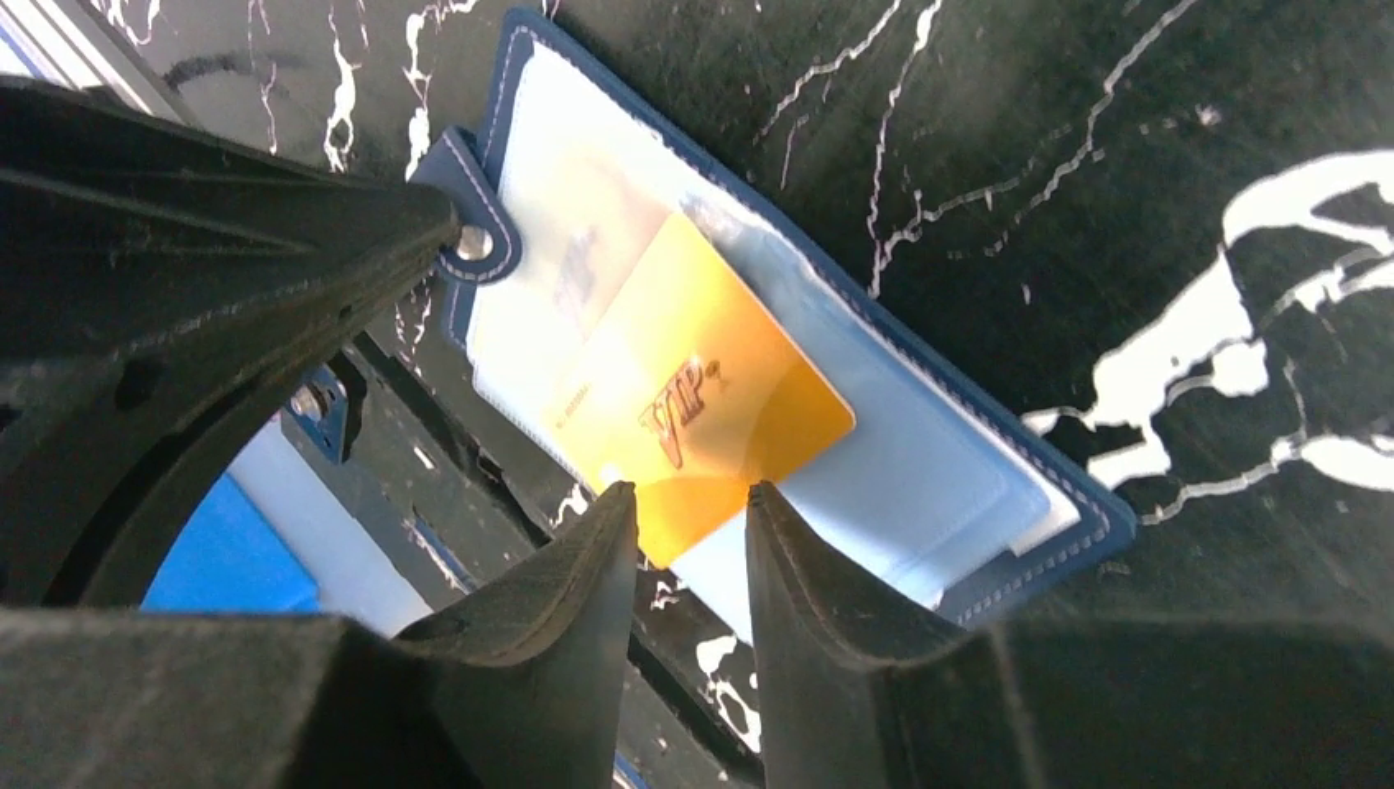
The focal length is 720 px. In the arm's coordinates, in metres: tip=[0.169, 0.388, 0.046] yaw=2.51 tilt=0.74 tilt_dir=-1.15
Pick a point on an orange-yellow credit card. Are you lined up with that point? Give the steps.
Orange-yellow credit card: at (694, 411)
Going straight down, the gripper lands at: (709, 449)
Offset right in the image: about -0.004 m
Offset up in the image: about 0.008 m
Image right, in the arm's axes = (cos(yaw), sin(yaw)) = (cos(2.51), sin(2.51)) = (-0.807, 0.590)
Image up, in the arm's axes = (-sin(yaw), cos(yaw)) = (-0.590, -0.807)
Move = offset right * image right + offset up * image up = -0.004 * (-0.807, 0.590) + 0.008 * (-0.590, -0.807) = (-0.001, -0.009) m
Target = tip + move = (0.169, 0.388) + (-0.001, -0.009) = (0.168, 0.379) m
Distance to move = sqrt((-0.001)^2 + (-0.009)^2) = 0.009 m
Lined up (within 0.02 m)? 0.009 < 0.02, so yes
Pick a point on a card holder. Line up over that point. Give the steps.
Card holder: at (941, 485)
Going straight down, the gripper lands at: (709, 449)
Offset right in the image: about 0.050 m
Offset up in the image: about 0.007 m (as if seen from straight overhead; perspective puts the point's pixel below the landing spot)
Image right, in the arm's axes = (cos(yaw), sin(yaw)) = (cos(2.51), sin(2.51)) = (-0.807, 0.590)
Image up, in the arm's axes = (-sin(yaw), cos(yaw)) = (-0.590, -0.807)
Move = offset right * image right + offset up * image up = 0.050 * (-0.807, 0.590) + 0.007 * (-0.590, -0.807) = (-0.044, 0.024) m
Target = tip + move = (0.169, 0.388) + (-0.044, 0.024) = (0.125, 0.412) m
Distance to move = sqrt((-0.044)^2 + 0.024^2) = 0.050 m
Lined up before the move (within 0.02 m)? 0.050 >= 0.02, so no
